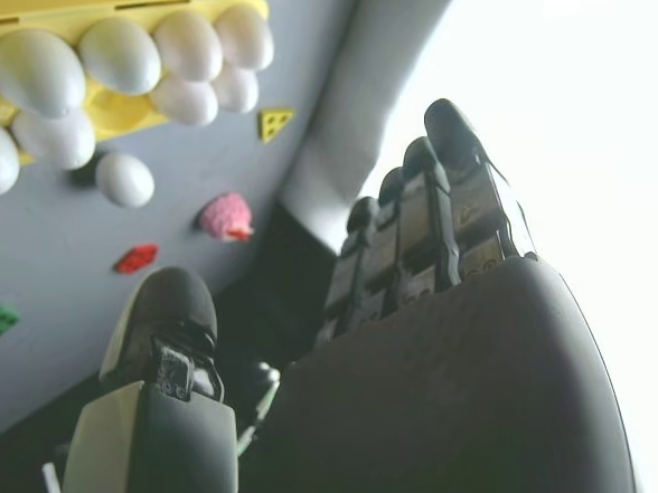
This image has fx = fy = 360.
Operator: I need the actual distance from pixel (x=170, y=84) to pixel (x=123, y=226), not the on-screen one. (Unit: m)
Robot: Approximately 0.206 m
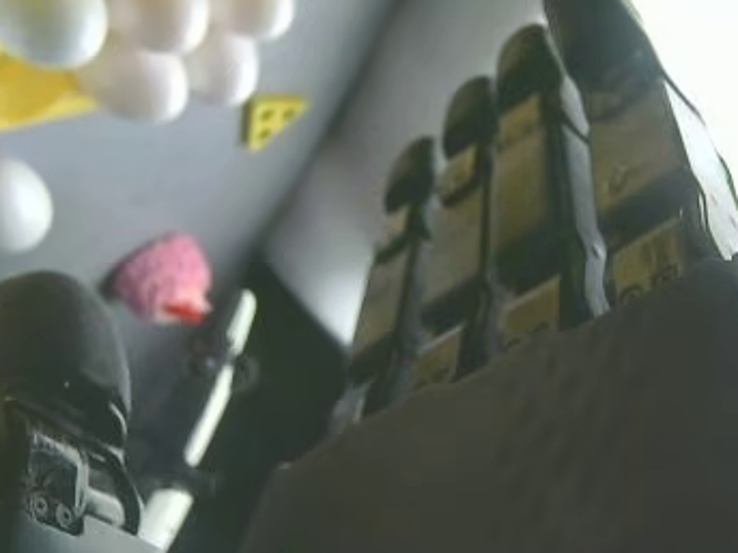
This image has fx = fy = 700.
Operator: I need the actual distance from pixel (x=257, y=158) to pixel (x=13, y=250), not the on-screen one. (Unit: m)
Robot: Approximately 0.213 m
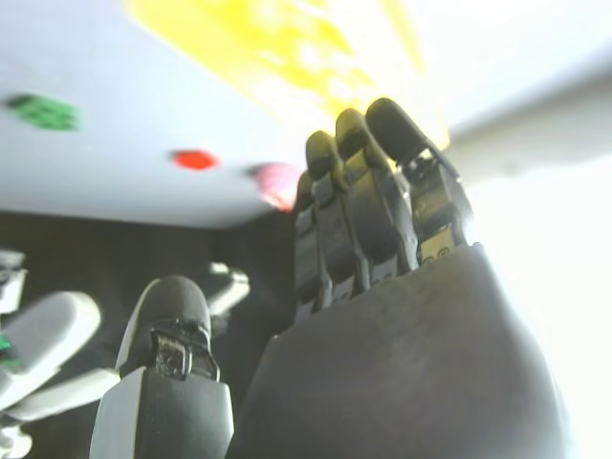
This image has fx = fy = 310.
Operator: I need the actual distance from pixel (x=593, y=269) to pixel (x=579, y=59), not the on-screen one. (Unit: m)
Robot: Approximately 0.218 m
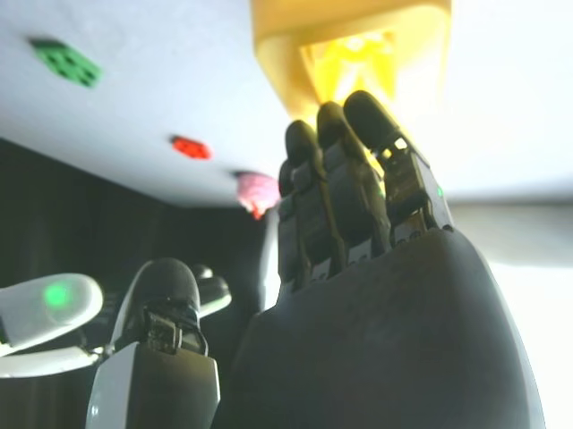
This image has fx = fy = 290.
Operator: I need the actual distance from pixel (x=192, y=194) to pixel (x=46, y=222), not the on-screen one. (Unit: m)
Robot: Approximately 0.284 m
